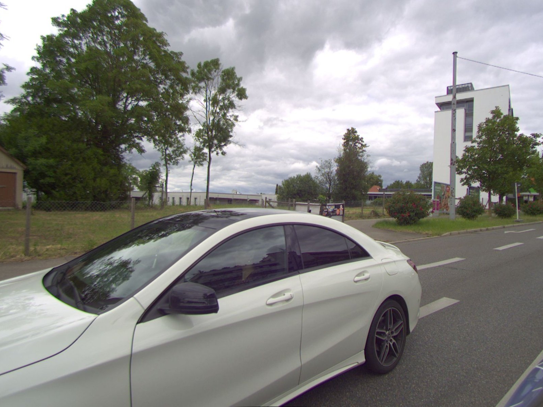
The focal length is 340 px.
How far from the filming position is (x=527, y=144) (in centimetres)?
2448

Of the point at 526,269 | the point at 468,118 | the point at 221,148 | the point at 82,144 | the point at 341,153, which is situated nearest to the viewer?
the point at 526,269

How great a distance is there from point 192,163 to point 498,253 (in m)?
35.6

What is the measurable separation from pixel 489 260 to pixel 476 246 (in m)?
3.03

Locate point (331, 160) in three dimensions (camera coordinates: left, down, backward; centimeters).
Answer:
(-1067, -747, -5999)

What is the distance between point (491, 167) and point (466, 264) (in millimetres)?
21086

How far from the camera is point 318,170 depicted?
6091 cm

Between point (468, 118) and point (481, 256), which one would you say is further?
point (468, 118)

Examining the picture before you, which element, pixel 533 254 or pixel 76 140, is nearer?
pixel 533 254

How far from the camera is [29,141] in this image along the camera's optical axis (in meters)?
19.6

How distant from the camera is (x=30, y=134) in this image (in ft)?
65.1

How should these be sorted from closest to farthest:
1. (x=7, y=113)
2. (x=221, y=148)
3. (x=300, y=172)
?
(x=7, y=113) < (x=221, y=148) < (x=300, y=172)

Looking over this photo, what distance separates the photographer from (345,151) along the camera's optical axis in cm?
5876

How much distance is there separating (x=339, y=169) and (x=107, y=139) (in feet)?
141

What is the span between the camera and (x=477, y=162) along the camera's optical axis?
84.7 feet

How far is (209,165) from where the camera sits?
109ft

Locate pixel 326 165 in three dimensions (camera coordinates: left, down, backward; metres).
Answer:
(-9.89, -6.51, -59.66)

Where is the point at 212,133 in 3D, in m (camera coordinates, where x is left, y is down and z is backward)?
(5.80, -6.68, -33.18)

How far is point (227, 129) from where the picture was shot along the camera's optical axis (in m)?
31.6

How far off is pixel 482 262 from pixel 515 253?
2424mm

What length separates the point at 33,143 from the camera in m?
19.6

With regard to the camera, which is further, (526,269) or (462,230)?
(462,230)

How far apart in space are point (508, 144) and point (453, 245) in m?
18.4
